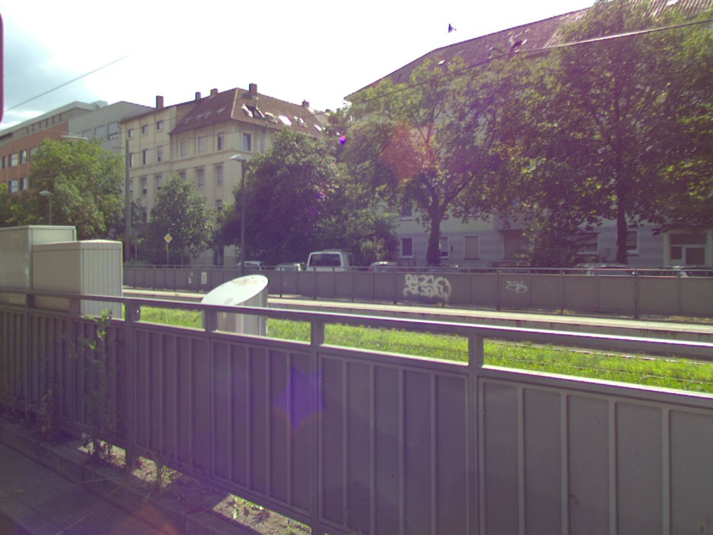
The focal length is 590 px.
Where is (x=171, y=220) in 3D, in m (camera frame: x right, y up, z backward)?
(-11.70, 2.85, -35.96)

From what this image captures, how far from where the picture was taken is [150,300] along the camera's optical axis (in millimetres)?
3087

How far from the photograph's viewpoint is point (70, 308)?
3.63m

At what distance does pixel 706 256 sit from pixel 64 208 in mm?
43002

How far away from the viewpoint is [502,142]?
26465mm

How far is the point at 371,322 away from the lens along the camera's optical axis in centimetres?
1314

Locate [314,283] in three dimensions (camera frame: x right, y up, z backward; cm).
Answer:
(-128, -46, -1760)

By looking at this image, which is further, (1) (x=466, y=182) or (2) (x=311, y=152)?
(2) (x=311, y=152)

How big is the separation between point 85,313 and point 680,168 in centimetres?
2255

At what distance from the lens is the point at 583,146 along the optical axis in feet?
80.7

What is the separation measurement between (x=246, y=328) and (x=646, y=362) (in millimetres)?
7574

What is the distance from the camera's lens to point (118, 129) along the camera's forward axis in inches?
2771

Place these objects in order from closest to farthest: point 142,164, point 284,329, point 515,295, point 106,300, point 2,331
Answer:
point 106,300
point 2,331
point 284,329
point 515,295
point 142,164

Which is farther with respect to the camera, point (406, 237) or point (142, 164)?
point (142, 164)

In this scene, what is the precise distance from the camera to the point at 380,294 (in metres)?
16.2

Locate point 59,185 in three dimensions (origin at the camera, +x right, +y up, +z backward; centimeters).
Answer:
(-2383, 638, -4482)

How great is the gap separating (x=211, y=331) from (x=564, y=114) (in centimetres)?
1709

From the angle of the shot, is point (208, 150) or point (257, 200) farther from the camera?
point (208, 150)

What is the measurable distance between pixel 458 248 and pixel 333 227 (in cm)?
1178

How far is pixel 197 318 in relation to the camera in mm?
14491

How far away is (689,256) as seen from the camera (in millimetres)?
35128

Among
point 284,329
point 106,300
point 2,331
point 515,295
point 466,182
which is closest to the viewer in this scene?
point 106,300

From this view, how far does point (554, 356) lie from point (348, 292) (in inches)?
325
